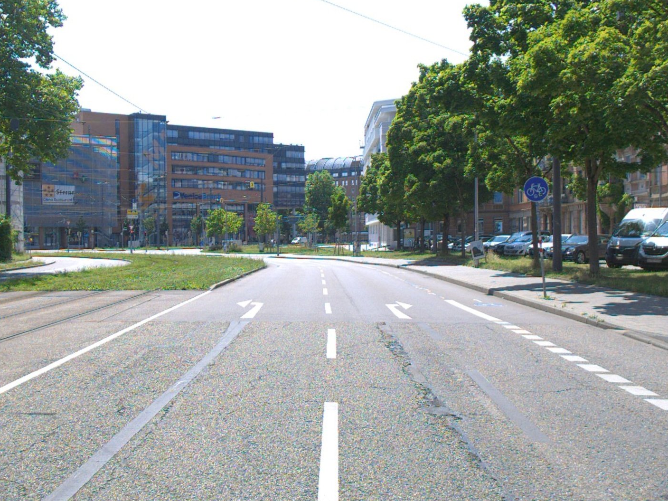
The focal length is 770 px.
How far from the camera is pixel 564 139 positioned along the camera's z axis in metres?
26.0

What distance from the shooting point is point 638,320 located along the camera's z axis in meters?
14.4

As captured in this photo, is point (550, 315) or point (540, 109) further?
point (540, 109)

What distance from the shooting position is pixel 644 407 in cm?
724

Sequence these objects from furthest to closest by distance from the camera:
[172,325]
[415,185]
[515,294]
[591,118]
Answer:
[415,185]
[591,118]
[515,294]
[172,325]

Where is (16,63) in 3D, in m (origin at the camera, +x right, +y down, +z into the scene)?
(-14.90, -8.38, 35.23)

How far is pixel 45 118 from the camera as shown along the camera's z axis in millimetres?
33612

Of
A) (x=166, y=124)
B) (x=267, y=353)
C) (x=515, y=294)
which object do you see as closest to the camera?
(x=267, y=353)

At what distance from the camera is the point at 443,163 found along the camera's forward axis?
151 ft

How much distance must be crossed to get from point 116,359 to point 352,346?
128 inches

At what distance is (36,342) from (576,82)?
12.6 m

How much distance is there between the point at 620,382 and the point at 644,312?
24.9 ft

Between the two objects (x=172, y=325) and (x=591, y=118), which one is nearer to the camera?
(x=172, y=325)

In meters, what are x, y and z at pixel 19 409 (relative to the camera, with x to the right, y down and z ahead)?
(-2.78, 1.34, 6.66)

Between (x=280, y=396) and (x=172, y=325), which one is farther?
(x=172, y=325)

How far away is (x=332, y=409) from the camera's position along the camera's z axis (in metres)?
6.79

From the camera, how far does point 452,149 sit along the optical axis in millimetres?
47331

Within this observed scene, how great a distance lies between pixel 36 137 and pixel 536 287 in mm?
28548

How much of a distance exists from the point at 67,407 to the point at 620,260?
90.7ft

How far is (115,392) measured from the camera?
7.53m

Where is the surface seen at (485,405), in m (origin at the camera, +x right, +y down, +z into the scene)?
(1.35, 1.33, 6.98)

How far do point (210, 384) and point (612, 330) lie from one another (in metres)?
8.38

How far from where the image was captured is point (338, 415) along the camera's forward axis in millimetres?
6609
